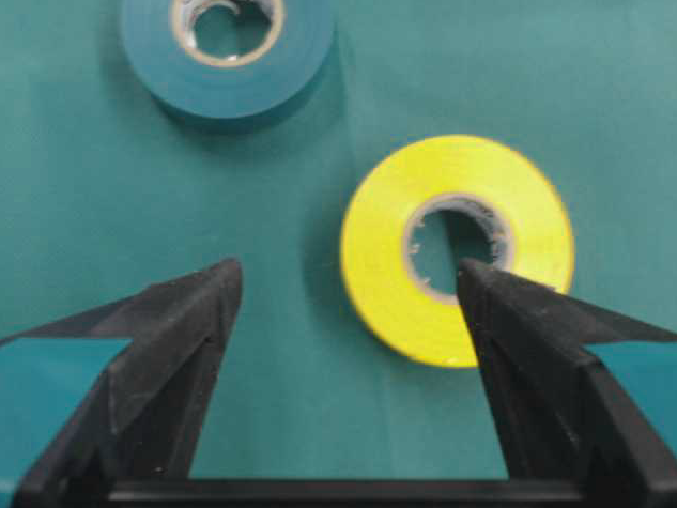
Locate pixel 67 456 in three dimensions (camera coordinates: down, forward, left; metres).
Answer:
(0.027, 0.089, 0.036)

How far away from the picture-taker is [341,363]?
0.749 feet

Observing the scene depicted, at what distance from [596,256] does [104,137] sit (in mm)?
176

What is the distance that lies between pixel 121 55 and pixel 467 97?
0.12m

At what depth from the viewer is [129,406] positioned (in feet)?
0.33

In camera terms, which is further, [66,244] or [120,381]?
[66,244]

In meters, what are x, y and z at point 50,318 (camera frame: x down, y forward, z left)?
(0.021, 0.225, 0.096)

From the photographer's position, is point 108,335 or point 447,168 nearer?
point 108,335

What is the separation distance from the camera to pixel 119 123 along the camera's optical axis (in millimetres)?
236

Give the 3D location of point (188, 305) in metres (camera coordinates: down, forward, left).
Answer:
(0.009, 0.124, 0.027)

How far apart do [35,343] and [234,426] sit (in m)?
0.13

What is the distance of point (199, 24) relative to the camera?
24.2cm

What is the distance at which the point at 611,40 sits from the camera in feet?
0.82

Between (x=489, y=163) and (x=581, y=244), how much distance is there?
4.7 centimetres

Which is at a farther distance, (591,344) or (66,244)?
(66,244)

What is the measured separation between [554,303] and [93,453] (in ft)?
0.27

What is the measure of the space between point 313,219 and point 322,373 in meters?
0.05

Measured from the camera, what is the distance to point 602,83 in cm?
24.7

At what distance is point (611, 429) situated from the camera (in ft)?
0.29

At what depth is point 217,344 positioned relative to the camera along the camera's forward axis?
0.15m

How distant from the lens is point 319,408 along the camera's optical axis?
22.6 centimetres
